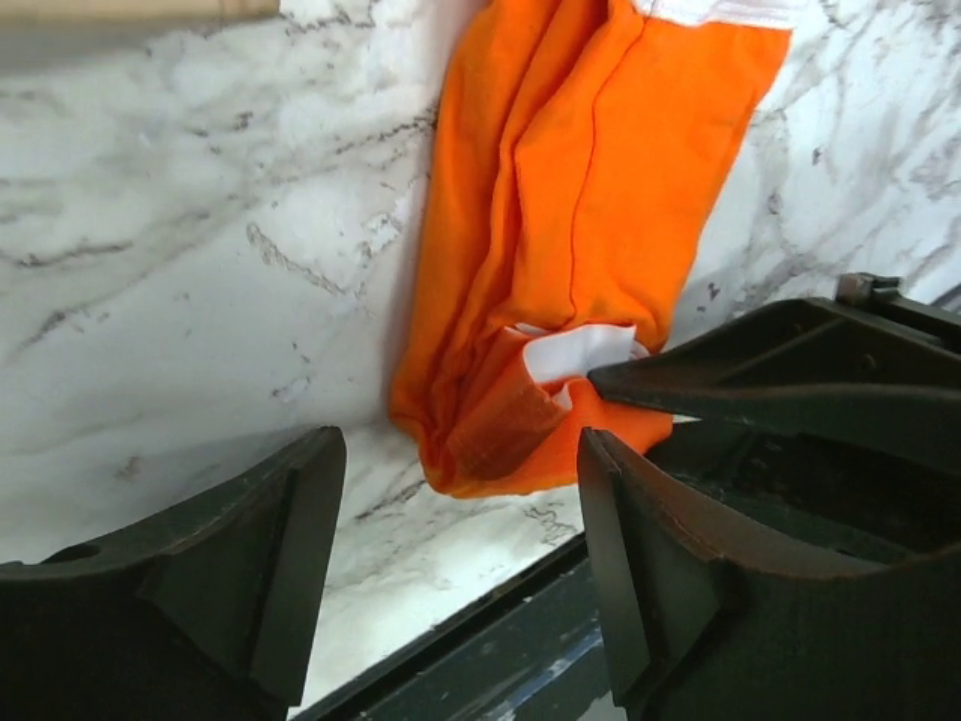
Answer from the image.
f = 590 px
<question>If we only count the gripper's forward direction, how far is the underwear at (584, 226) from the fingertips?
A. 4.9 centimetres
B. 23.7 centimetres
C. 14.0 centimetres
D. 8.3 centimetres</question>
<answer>A</answer>
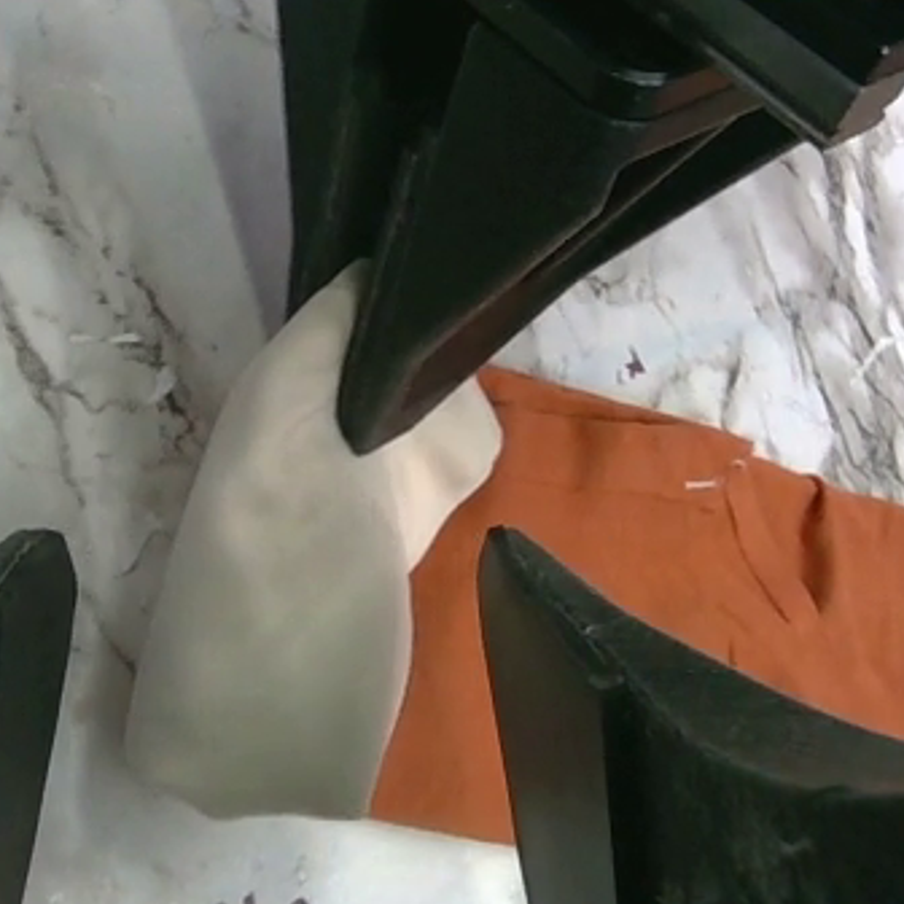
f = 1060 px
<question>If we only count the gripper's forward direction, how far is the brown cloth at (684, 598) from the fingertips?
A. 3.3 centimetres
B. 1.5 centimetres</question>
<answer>A</answer>
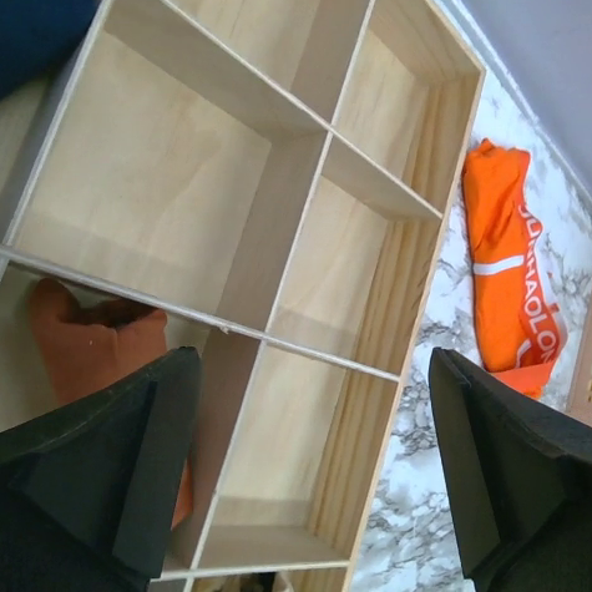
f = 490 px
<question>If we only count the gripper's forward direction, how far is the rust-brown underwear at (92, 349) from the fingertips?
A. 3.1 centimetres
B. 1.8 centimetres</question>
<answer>B</answer>
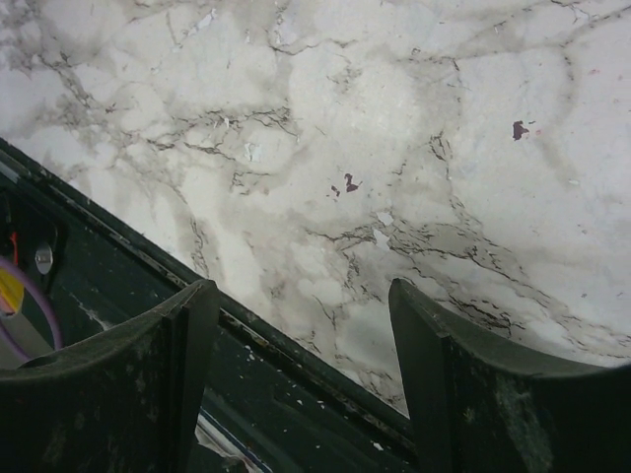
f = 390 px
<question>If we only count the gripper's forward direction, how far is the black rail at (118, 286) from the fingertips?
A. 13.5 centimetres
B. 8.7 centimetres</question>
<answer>B</answer>
